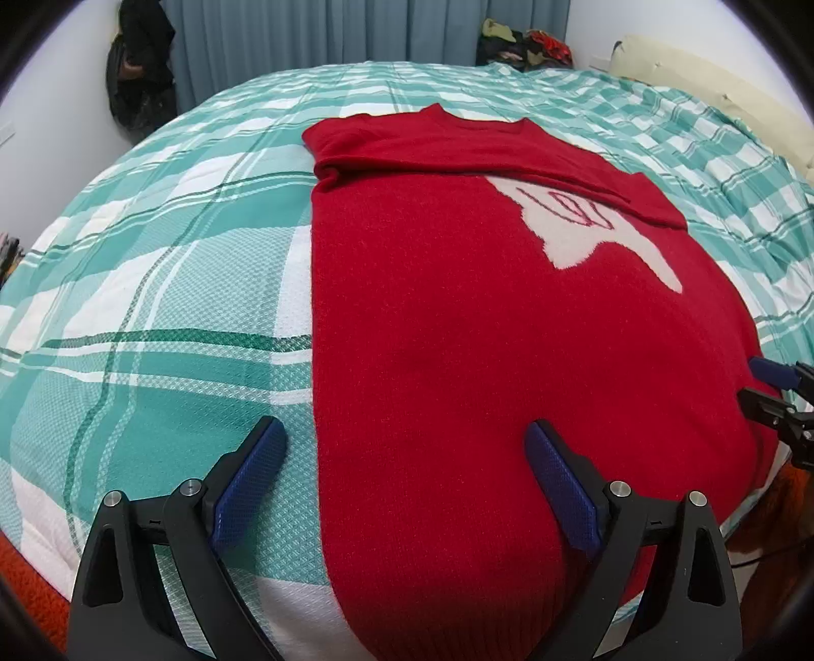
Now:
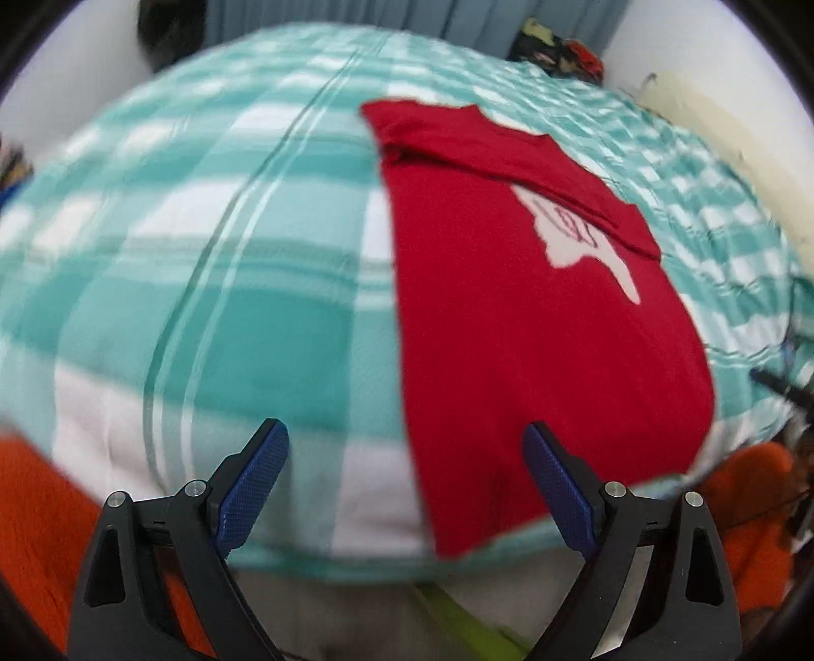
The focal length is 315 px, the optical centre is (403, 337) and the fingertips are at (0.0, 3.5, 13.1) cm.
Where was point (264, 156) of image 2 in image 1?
[196, 212]
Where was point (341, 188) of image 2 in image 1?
[263, 232]
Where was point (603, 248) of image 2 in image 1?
[621, 228]
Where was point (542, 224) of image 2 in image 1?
[534, 216]
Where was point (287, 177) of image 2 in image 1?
[208, 233]
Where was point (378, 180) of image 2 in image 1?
[309, 212]
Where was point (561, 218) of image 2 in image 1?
[559, 202]
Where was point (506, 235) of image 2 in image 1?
[487, 241]
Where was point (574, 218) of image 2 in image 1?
[576, 199]
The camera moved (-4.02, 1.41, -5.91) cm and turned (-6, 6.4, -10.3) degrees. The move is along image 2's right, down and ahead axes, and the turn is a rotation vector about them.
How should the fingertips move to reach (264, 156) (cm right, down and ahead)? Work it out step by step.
In image 1: (196, 212)
Lens distortion: too large to triangulate
Depth by eye ~ 21.8 cm
Right of the camera ~ -11.9 cm
Down from the camera ~ -15.5 cm
Offset = (right, down, depth) - fingertips = (-11.9, -15.5, 21.8) - (0.0, 3.5, 13.1) = (-11.9, -19.0, 8.7) cm
Between the fingers? no
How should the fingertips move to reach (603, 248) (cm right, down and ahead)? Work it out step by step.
In image 1: (621, 228)
Lens distortion: too large to triangulate
Depth by eye ~ 24.7 cm
Right of the camera ~ 19.0 cm
Down from the camera ~ -8.4 cm
Offset = (right, down, depth) - fingertips = (19.0, -8.4, 24.7) - (0.0, 3.5, 13.1) = (19.0, -11.9, 11.6) cm
Between the fingers? no
